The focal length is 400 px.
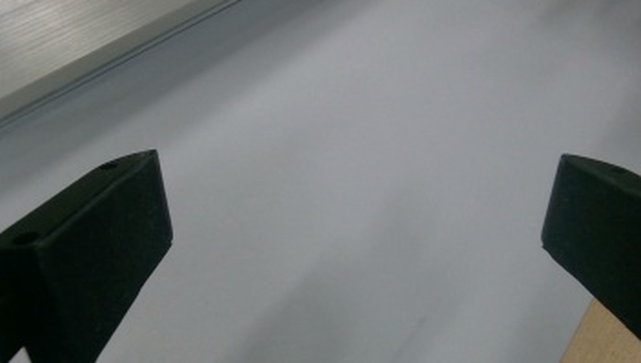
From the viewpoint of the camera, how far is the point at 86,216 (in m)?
0.068

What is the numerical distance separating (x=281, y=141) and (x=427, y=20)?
136 mm

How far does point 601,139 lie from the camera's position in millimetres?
200

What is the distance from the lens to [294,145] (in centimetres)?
19.4

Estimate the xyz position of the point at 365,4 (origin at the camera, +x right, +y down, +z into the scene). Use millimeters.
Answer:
(30, -118, 262)

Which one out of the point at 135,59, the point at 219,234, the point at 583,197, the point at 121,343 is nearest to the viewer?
the point at 583,197

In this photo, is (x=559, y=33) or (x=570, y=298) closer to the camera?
(x=570, y=298)

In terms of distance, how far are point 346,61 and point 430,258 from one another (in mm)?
126

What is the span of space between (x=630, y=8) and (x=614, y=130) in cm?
12.7

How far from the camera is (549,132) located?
0.202 m

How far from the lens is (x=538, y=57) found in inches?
9.23

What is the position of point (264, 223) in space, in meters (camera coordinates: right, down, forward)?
(-0.024, 0.018, 0.169)

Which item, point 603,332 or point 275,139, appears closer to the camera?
point 603,332

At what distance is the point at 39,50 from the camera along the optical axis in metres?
0.211

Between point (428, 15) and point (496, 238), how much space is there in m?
0.161

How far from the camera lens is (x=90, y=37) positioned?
217mm

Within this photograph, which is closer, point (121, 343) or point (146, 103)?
point (121, 343)

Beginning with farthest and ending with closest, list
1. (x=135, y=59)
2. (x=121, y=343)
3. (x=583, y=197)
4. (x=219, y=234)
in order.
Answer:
(x=135, y=59) > (x=219, y=234) > (x=121, y=343) > (x=583, y=197)

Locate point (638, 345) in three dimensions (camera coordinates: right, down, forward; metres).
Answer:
(0.119, 0.061, 0.144)

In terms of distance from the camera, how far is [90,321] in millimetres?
67

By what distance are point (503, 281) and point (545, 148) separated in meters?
0.080

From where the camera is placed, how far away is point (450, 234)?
0.167 meters

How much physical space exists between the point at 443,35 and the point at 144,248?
0.225 metres
